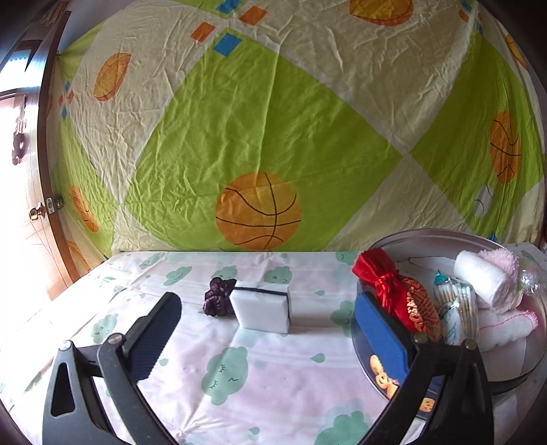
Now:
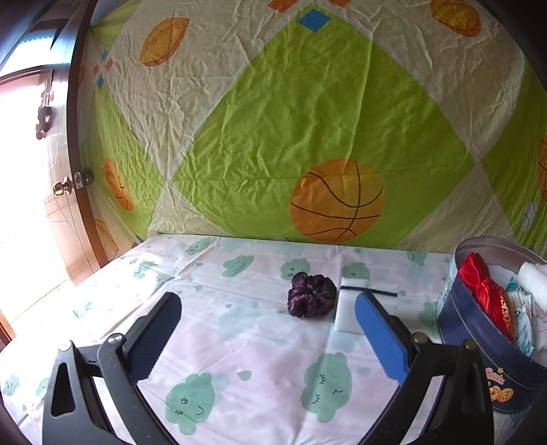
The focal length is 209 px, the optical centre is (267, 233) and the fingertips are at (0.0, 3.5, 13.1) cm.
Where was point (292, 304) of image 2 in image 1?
[205, 304]
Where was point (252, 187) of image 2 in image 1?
[183, 205]
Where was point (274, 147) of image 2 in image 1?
[195, 169]
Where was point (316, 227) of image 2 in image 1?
[242, 236]
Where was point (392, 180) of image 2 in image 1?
[305, 185]
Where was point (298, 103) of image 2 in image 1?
[212, 127]
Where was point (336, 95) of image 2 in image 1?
[243, 114]
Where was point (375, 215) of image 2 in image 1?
[296, 220]
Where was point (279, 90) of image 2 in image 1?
[196, 117]
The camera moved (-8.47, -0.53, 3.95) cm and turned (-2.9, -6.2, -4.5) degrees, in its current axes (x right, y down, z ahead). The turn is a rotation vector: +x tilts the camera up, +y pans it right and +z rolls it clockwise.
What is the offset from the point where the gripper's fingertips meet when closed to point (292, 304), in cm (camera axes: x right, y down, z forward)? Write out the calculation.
Match in image 1: (205, 304)
Lens distortion: too large to triangulate
Estimated depth ≈ 21.7 cm
Right of the camera ≈ 2.7 cm
Down from the camera ≈ 7.6 cm
Offset = (right, down, depth) - fingertips = (2.7, 7.6, 21.7) - (0.0, 3.5, 13.1) = (2.7, 4.1, 8.6) cm
Between the fingers? no
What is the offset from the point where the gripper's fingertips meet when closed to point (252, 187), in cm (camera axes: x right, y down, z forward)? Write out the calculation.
Match in image 1: (183, 205)
Lens distortion: too large to triangulate
Estimated depth ≈ 33.3 cm
Right of the camera ≈ -2.5 cm
Down from the camera ≈ -7.6 cm
Offset = (right, down, depth) - fingertips = (-2.5, -7.6, 33.3) - (0.0, 3.5, 13.1) = (-2.5, -11.1, 20.2) cm
Between the fingers? no
